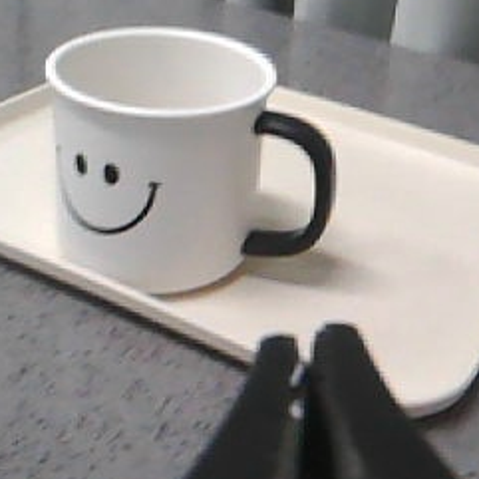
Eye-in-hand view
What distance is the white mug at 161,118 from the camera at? approximately 0.364 m
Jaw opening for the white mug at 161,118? approximately 0.110 m
